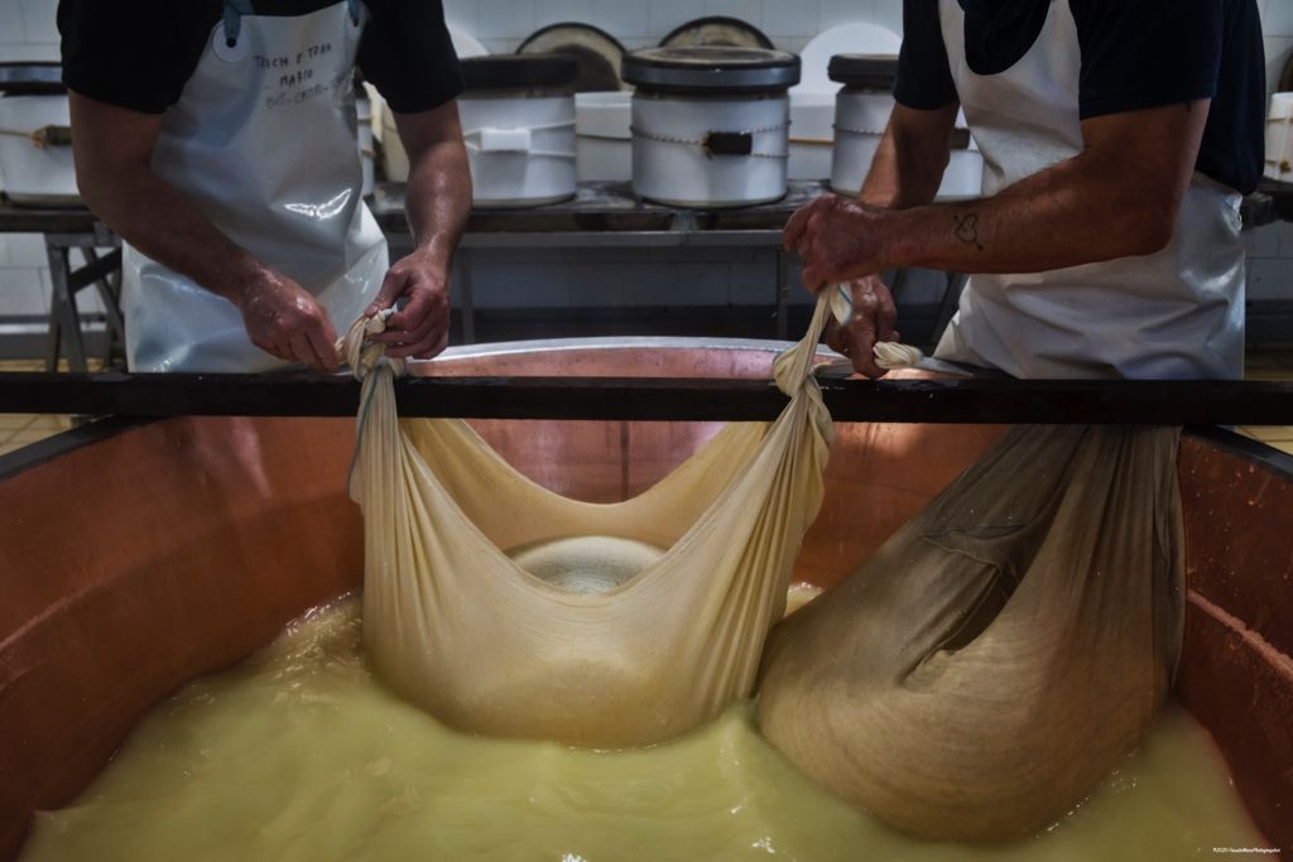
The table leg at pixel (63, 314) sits 11 feet from the camera.
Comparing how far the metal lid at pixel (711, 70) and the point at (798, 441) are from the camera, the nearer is the point at (798, 441).
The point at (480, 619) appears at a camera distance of 6 feet.
